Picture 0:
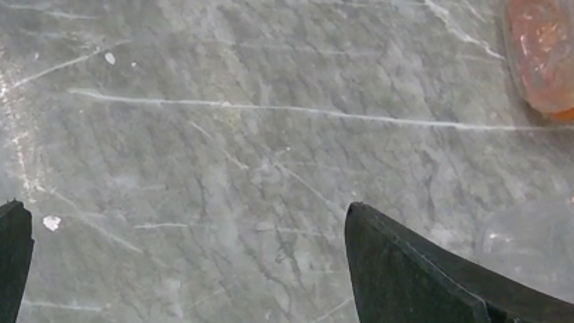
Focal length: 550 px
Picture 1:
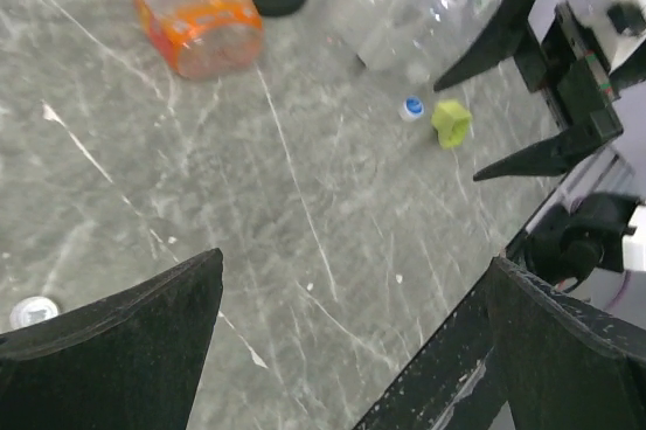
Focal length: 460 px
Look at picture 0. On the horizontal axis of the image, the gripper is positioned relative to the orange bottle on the left.
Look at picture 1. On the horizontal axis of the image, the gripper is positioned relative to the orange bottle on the right.
